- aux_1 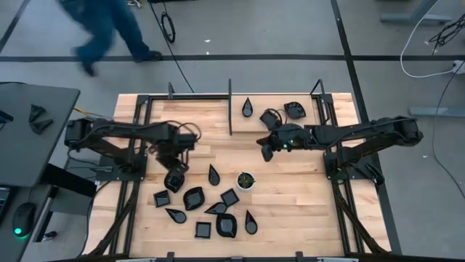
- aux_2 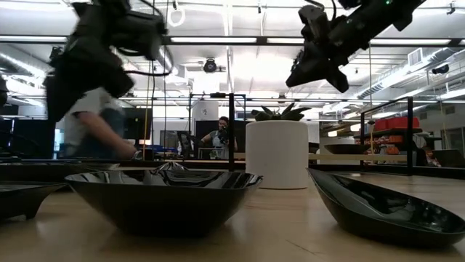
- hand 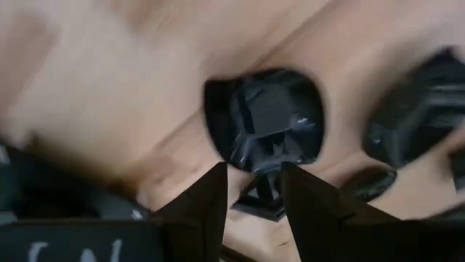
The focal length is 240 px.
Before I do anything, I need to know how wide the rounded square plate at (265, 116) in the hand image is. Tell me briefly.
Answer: I'd estimate 8.1 centimeters.
